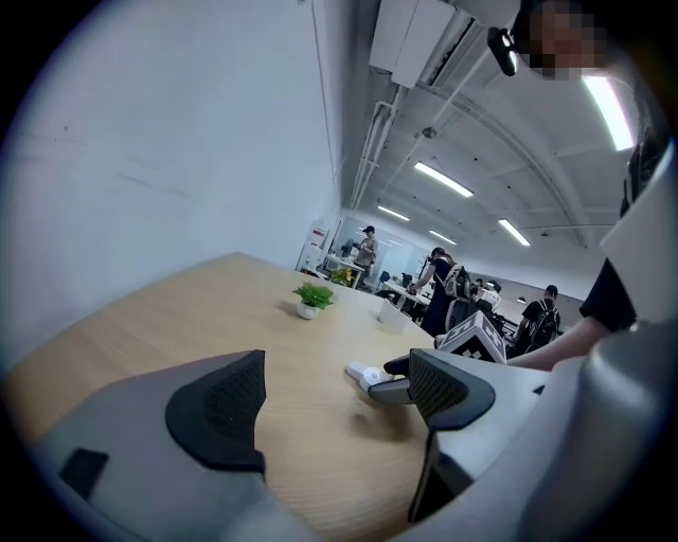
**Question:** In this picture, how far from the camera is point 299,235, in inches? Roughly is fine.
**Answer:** Depth: 86 inches.

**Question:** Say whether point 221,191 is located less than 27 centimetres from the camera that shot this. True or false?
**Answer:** False

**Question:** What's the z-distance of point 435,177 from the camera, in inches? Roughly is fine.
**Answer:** It's 96 inches away.

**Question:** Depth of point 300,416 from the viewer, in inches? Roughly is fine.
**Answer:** Estimated at 6 inches.

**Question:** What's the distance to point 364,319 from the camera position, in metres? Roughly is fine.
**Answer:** 0.59 metres from the camera.

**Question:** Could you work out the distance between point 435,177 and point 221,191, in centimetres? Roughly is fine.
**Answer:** 326 centimetres or so.

